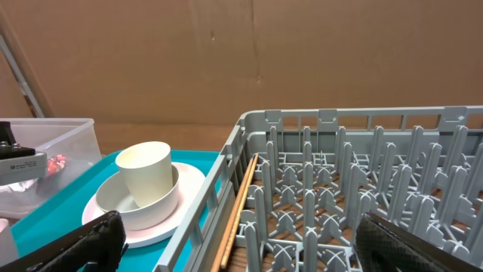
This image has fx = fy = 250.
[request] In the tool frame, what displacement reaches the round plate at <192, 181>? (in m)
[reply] left by 0.079 metres, then down by 0.165 metres, then forward by 0.261 metres
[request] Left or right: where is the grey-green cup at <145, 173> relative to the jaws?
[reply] left
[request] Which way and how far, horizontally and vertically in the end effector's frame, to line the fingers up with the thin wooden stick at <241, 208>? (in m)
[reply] right by 0.001 metres, then down by 0.160 metres
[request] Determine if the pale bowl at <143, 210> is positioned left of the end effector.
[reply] yes
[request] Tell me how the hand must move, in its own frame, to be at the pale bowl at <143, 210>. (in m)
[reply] left by 0.124 metres, then down by 0.148 metres, then forward by 0.173 metres
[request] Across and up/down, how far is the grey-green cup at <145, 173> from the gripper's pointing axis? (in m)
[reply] left by 0.128 metres, then down by 0.112 metres
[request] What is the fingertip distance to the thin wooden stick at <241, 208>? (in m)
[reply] 0.251 metres
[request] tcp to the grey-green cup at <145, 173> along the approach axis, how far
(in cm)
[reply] 20.5 centimetres
